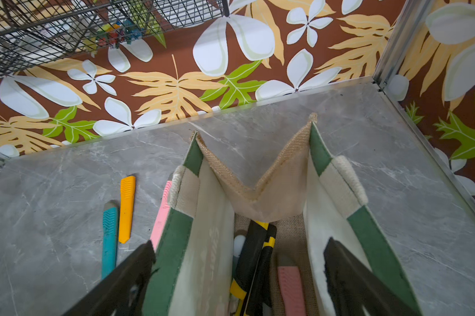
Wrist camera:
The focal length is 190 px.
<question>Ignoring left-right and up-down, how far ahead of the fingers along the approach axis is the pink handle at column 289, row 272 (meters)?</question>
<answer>~0.127 m</answer>
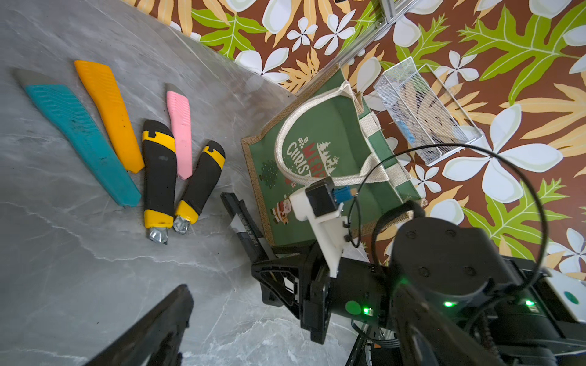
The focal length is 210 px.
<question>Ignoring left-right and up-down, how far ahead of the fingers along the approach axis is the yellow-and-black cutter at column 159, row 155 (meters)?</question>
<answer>~0.193 m</answer>
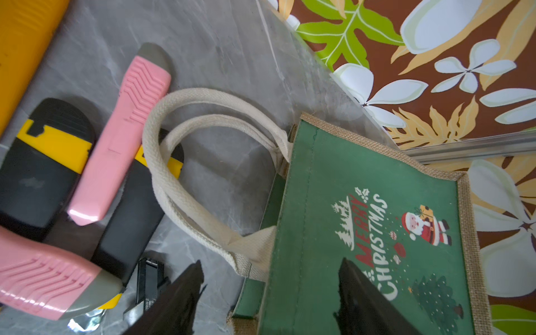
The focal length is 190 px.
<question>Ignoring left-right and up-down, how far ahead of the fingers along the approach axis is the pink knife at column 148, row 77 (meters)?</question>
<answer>~0.128 m</answer>
